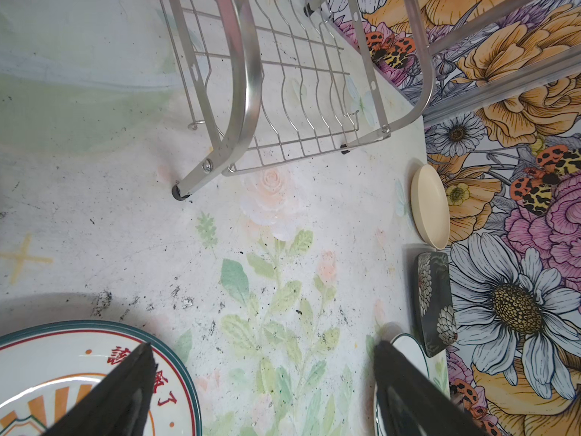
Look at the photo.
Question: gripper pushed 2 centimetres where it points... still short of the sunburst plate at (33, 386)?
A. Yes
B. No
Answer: A

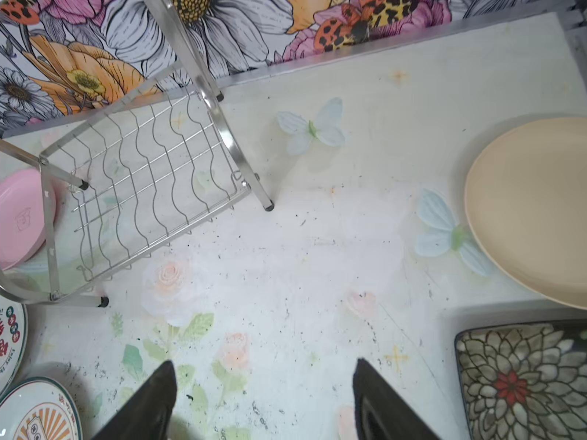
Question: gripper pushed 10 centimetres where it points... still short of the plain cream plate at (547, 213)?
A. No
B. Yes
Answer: B

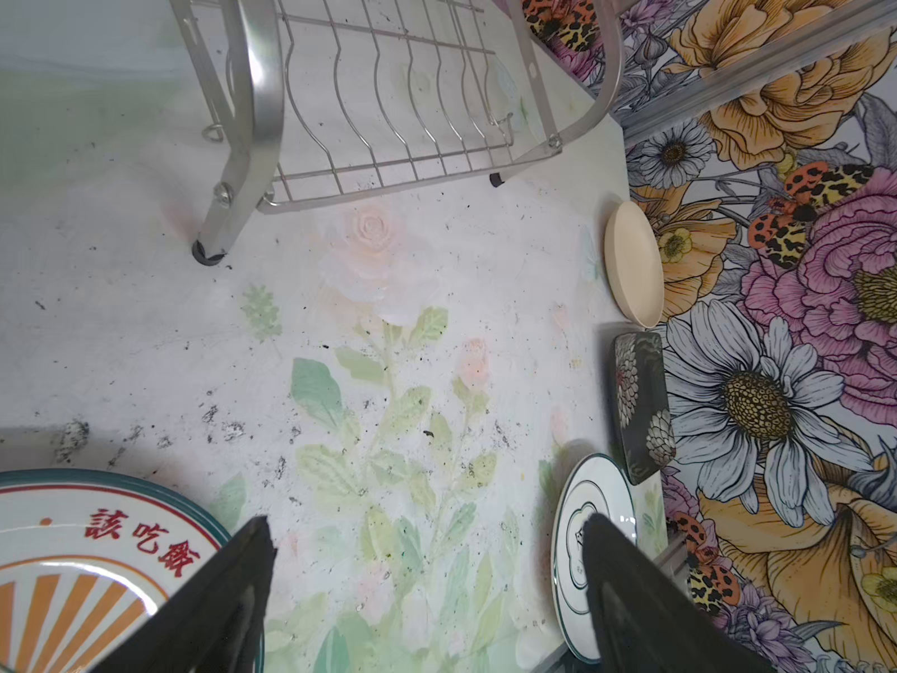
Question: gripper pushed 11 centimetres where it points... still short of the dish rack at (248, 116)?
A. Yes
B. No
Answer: B

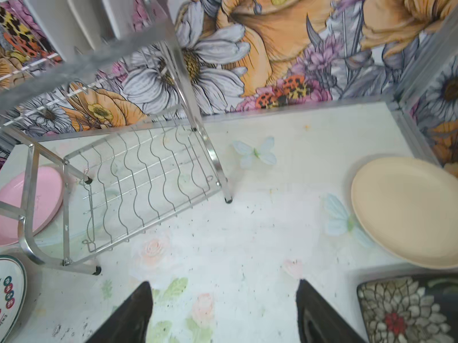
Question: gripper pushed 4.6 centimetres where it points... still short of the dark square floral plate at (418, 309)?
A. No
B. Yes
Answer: B

